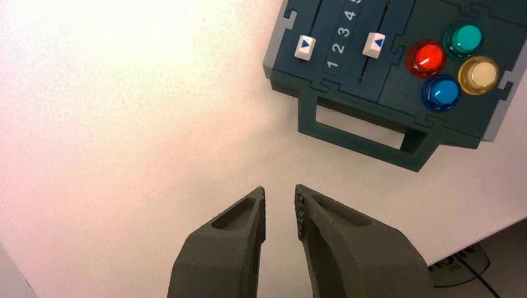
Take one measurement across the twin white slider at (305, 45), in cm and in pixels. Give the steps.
True size ≈ 1.9 cm
Edge pixels: (301, 59), (308, 37)
Size in pixels = √((308 - 301)² + (59 - 37)²) = 23 px
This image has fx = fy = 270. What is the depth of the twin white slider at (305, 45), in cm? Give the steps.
Depth = focal length · true size / size in pixels = 270 · 1.9 / 23 = 22.3 cm
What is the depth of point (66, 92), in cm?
35.4
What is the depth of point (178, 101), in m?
0.345
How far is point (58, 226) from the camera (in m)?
0.376
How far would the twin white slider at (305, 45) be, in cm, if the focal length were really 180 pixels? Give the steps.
Depth = focal length · true size / size in pixels = 180 · 1.9 / 23 = 14.9 cm
